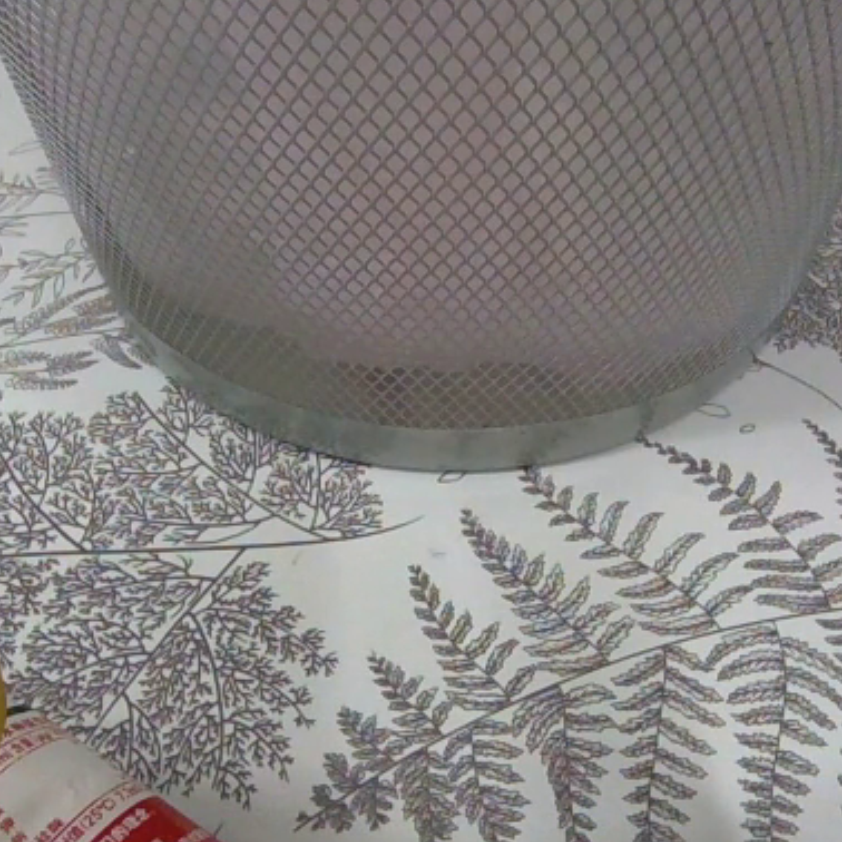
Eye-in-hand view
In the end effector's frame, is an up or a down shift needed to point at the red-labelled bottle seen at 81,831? Down.
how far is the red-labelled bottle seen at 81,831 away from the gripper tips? Roughly 6.1 cm.
